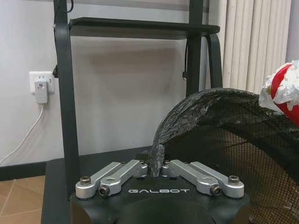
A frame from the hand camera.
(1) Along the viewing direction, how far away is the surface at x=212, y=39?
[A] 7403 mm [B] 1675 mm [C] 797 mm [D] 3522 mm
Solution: [C] 797 mm
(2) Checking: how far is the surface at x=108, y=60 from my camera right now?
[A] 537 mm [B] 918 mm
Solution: [B] 918 mm
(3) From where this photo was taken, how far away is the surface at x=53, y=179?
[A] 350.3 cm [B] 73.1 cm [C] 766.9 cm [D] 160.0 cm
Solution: [B] 73.1 cm
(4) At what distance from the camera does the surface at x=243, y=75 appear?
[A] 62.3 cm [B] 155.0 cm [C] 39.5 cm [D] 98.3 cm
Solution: [D] 98.3 cm
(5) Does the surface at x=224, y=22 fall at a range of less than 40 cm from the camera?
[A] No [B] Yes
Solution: [A] No
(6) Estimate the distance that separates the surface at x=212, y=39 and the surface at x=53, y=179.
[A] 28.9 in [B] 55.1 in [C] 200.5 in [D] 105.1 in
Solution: [A] 28.9 in
